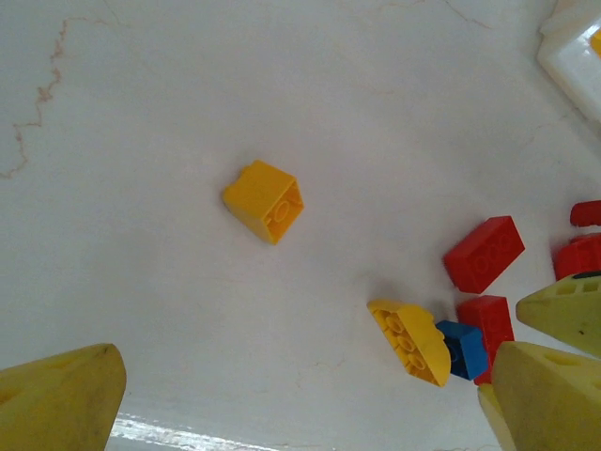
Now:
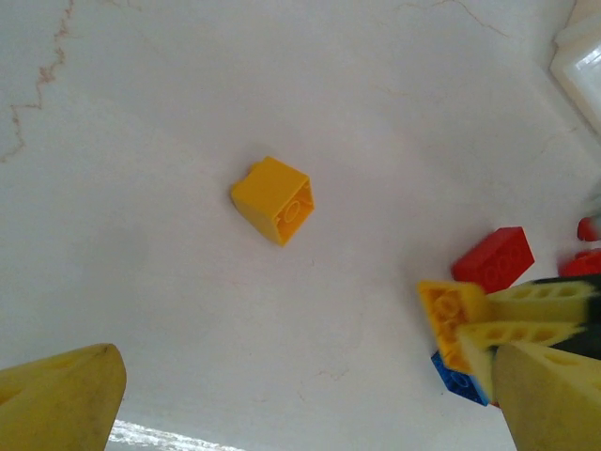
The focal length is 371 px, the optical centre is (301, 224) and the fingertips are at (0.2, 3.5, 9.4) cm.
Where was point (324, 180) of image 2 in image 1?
[313, 180]
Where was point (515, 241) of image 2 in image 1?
[504, 229]
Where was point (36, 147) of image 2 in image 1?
[38, 162]
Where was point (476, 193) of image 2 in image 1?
[465, 184]
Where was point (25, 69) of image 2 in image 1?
[25, 90]
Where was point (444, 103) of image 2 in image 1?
[429, 98]
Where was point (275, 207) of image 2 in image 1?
[265, 208]
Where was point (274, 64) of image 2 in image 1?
[261, 70]
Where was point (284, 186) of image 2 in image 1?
[272, 188]
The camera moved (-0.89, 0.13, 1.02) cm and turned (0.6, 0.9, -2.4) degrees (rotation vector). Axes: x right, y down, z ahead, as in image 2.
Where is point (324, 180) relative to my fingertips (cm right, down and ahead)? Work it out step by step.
In image 1: (313, 180)
Lens distortion: small
With the camera's turn undone = (313, 180) rotated by (-0.6, -0.9, 2.4) degrees = (309, 184)
Shift in x = 309 - 324 = -15 px
Pixels from centre = 309 - 301 = 8 px
Depth = (focal length * move right - pixels from centre * move ahead) / shift = (371 * (-0.89) - 8 * 1.02) / (-15) = (-330.19 - 8.16) / (-15) = -338.35 / (-15) = 22.6 cm
Right of the camera = (x - centre x) * depth / focal length = (324 - 301) * 22.6 / 371 = 1.4 cm
Down from the camera = (y - centre y) * depth / focal length = (180 - 224) * 22.6 / 371 = -2.7 cm
From the fingertips = (right, down, depth) - fingertips = (1.4, -2.7, 22.6) - (0.2, 3.5, 9.4) = (1.2, -6.2, 13.2) cm
Would the fingertips close on that exact spot? no
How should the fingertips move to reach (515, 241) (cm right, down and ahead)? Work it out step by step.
In image 1: (504, 229)
Lens distortion: small
With the camera's turn undone = (504, 229) rotated by (-0.6, -0.9, 2.4) degrees = (496, 241)
Shift in x = 496 - 515 = -19 px
Pixels from centre = 496 - 301 = 195 px
Depth = (focal length * move right - pixels from centre * move ahead) / shift = (371 * (-0.89) - 195 * 1.02) / (-19) = (-330.19 - 198.9) / (-19) = -529.09 / (-19) = 27.8 cm
Right of the camera ~ 16.2 cm
Down from the camera ~ 1.2 cm
From the fingertips = (right, down, depth) - fingertips = (16.2, 1.2, 27.8) - (0.2, 3.5, 9.4) = (16.0, -2.3, 18.4) cm
Would the fingertips close on that exact spot? no
